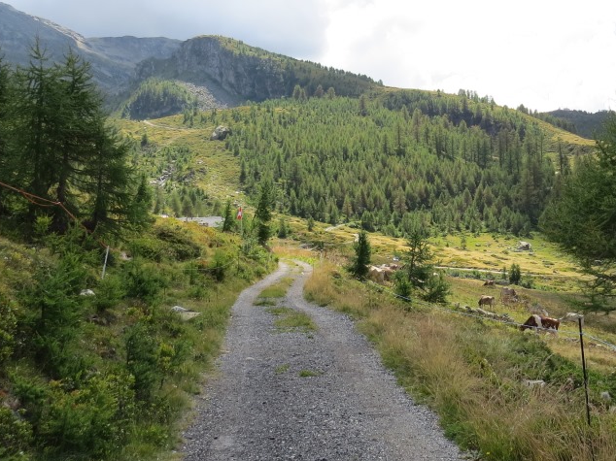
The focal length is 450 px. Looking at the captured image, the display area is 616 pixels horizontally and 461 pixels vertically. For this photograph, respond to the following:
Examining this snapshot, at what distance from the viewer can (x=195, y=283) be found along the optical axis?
2408 centimetres

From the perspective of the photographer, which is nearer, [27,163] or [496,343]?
[496,343]

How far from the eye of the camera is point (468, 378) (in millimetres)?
10146

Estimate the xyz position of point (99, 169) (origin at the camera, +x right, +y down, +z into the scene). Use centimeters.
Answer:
(-1022, -306, 2297)

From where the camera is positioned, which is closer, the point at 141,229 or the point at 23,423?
the point at 23,423

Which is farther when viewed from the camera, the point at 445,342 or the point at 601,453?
the point at 445,342

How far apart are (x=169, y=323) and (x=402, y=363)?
7531 mm

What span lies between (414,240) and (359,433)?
2420cm

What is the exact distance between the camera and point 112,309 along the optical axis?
543 inches

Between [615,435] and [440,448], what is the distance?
109 inches

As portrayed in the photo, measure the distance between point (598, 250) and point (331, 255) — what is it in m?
51.0

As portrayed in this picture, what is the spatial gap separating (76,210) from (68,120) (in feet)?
15.5

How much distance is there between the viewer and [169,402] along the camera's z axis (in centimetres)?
954

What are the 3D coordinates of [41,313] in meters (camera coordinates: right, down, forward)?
(-5.01, 1.57, 8.96)

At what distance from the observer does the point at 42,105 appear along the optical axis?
2042 cm

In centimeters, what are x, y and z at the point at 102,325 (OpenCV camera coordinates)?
(-533, 249, 1227)

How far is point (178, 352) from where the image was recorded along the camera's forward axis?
12085mm

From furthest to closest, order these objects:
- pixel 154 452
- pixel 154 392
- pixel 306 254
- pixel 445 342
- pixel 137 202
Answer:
1. pixel 306 254
2. pixel 137 202
3. pixel 445 342
4. pixel 154 392
5. pixel 154 452

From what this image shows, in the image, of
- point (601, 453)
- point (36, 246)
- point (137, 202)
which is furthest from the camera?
point (137, 202)

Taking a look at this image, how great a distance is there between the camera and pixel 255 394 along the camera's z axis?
35.8 ft

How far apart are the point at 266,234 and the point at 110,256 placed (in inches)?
1407

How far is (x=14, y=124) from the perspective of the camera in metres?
20.6

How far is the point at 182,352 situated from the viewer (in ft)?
39.7
